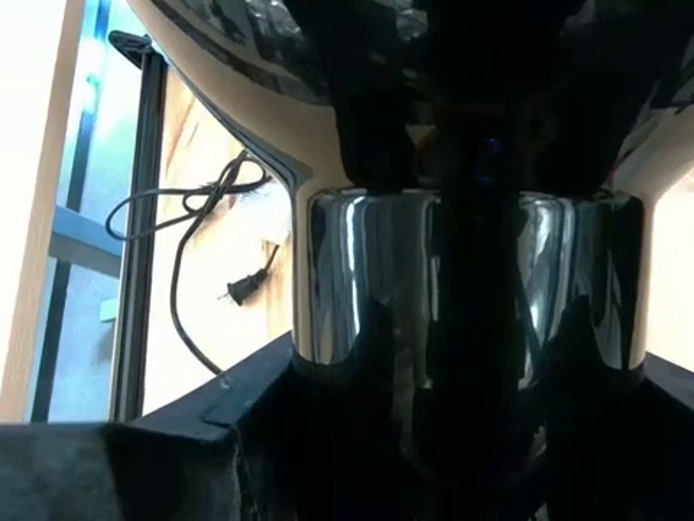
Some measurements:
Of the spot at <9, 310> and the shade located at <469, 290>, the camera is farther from the spot at <9, 310>.
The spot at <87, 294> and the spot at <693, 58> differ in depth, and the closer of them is the spot at <693, 58>.
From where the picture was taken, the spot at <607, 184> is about 6.2 centimeters away.
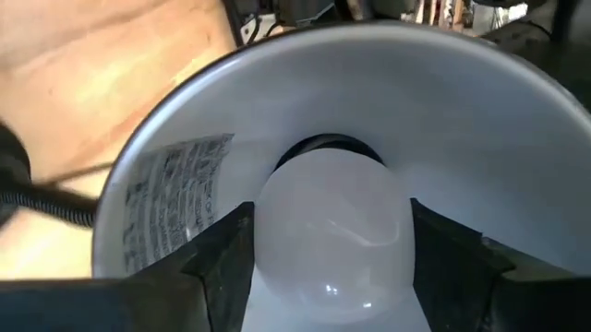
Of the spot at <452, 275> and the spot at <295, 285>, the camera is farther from the spot at <295, 285>.
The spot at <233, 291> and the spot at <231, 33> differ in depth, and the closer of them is the spot at <233, 291>.
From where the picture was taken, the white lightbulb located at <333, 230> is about 9.2 centimeters away.
